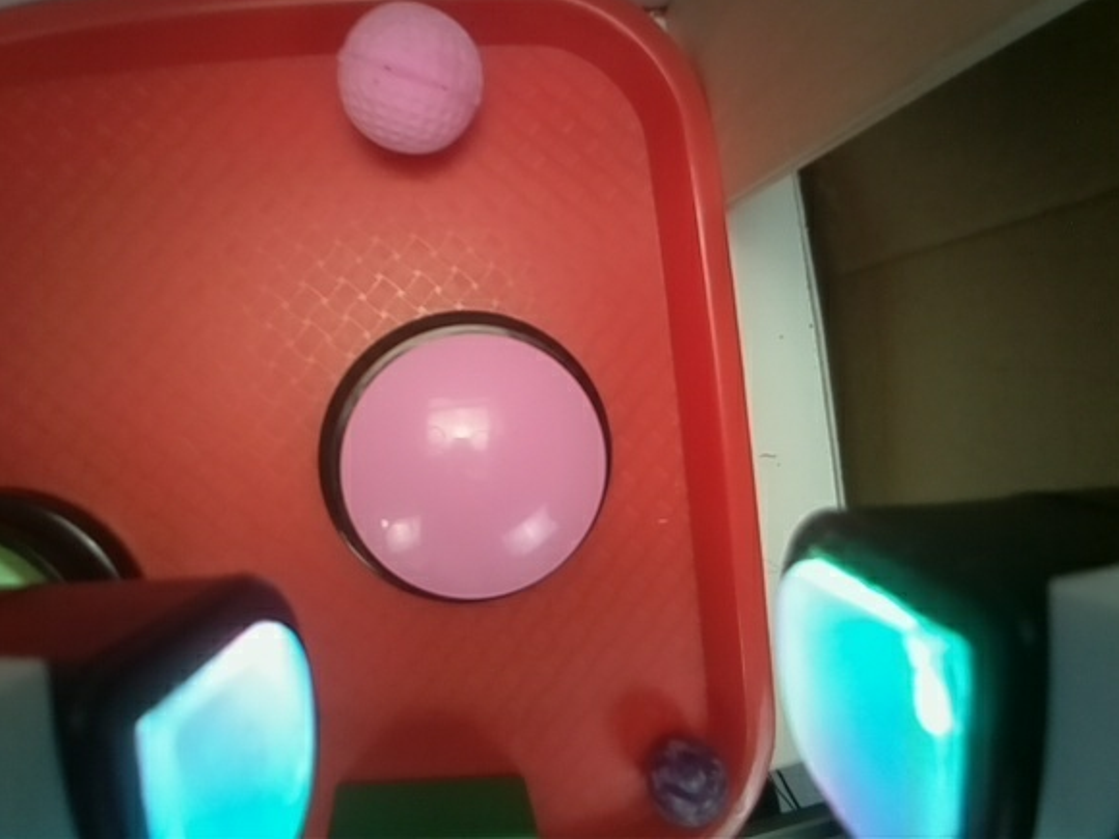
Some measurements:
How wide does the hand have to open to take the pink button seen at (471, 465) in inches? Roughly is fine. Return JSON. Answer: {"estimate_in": 3}
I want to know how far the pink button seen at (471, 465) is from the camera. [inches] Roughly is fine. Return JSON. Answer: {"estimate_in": 7}
